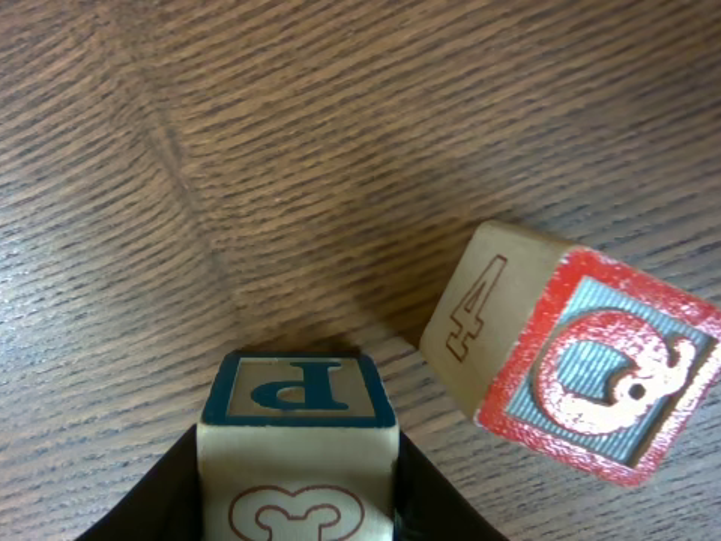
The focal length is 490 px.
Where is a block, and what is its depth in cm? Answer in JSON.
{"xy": [577, 352], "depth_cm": 6.8}
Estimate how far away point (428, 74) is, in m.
0.088
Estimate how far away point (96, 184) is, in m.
0.091
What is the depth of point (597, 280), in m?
0.065
